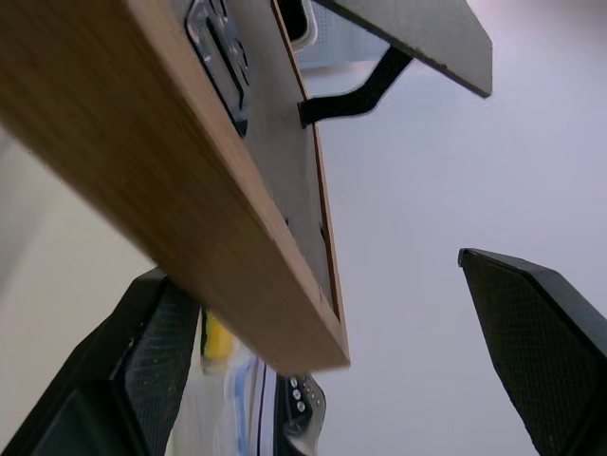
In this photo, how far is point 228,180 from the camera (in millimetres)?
60

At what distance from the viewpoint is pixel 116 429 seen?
0.196ft

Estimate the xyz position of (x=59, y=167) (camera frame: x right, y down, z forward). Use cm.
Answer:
(-3.8, -0.9, 5.8)

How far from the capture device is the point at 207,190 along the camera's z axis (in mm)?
61

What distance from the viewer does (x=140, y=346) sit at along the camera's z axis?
0.202 ft

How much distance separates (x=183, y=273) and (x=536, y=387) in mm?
71

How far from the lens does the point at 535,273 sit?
0.074m

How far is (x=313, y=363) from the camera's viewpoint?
0.104m

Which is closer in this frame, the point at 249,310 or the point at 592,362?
the point at 592,362

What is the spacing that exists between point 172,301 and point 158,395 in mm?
17

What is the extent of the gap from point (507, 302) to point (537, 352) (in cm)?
1.3

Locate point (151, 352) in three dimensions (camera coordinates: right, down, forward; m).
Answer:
(-0.025, 0.022, 0.064)

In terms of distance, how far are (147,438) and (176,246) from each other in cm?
3.3

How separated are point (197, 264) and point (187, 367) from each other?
0.079 feet

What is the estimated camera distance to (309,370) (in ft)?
0.348

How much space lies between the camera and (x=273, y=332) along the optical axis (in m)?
0.091

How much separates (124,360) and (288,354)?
5.0 centimetres

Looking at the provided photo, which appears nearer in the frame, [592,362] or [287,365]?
[592,362]

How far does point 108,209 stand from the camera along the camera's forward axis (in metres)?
0.062

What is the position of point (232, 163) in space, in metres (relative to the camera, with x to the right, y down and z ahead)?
(-0.011, -0.010, 0.061)

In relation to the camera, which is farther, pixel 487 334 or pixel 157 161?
pixel 487 334
